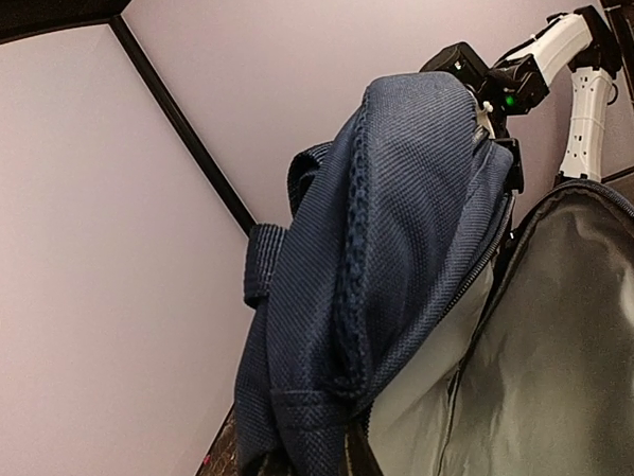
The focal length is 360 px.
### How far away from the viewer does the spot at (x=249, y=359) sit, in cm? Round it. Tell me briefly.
Roughly 9 cm from the viewpoint.

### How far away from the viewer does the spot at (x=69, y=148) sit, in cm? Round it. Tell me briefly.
Roughly 61 cm from the viewpoint.

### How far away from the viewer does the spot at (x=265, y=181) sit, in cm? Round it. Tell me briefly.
Roughly 93 cm from the viewpoint.

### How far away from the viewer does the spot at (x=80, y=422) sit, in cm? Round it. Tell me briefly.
Roughly 47 cm from the viewpoint.

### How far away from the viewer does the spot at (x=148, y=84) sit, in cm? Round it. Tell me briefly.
Roughly 84 cm from the viewpoint.

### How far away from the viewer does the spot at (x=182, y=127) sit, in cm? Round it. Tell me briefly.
Roughly 89 cm from the viewpoint.

